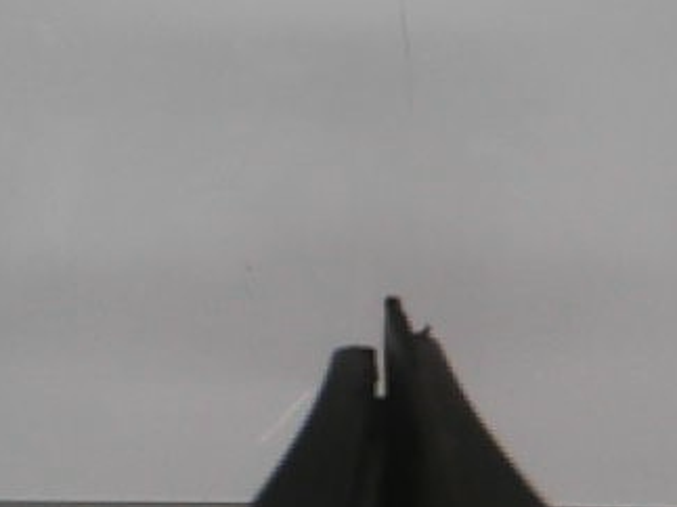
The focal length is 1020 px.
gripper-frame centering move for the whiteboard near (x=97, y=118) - left: 0.087 meters, down: 0.033 meters
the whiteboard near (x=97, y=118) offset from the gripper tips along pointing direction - 0.203 meters
